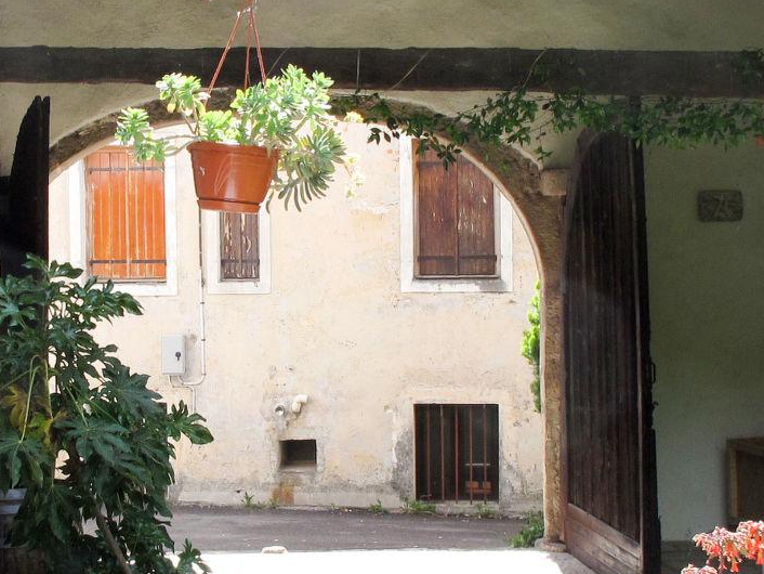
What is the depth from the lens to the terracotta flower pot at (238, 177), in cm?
399.4
